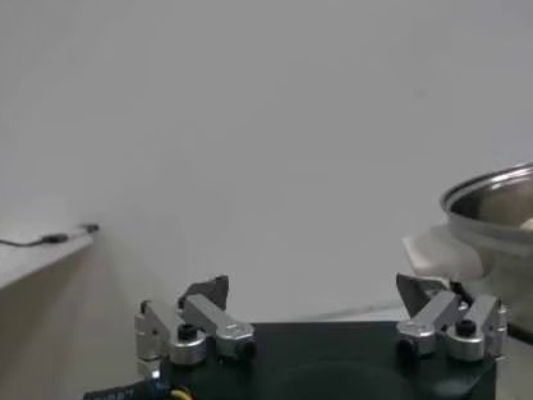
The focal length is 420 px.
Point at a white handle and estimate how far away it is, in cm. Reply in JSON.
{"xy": [442, 257], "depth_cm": 29.7}
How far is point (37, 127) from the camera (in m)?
0.675
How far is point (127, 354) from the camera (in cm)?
70.7
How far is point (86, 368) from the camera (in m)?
0.715
